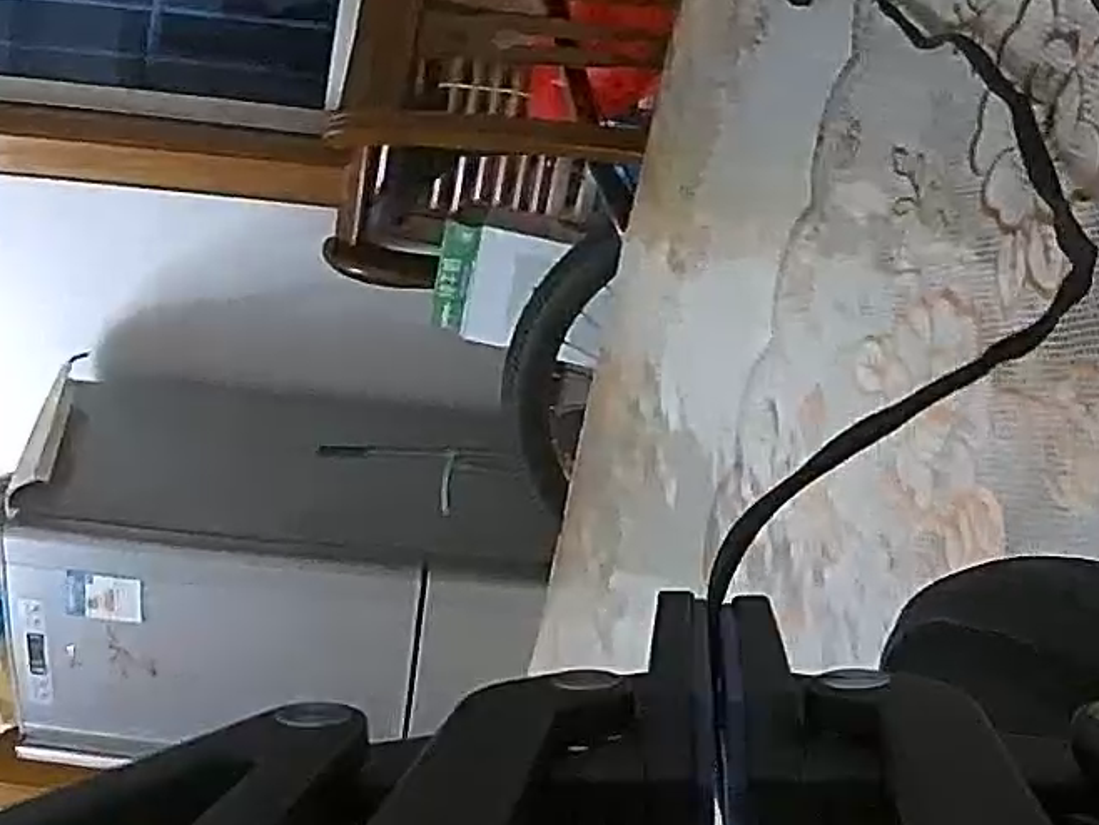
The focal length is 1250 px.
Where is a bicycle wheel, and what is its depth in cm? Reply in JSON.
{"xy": [562, 326], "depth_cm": 171.9}
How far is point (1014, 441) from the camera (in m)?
0.324
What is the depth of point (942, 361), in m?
0.366
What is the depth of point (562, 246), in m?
1.944
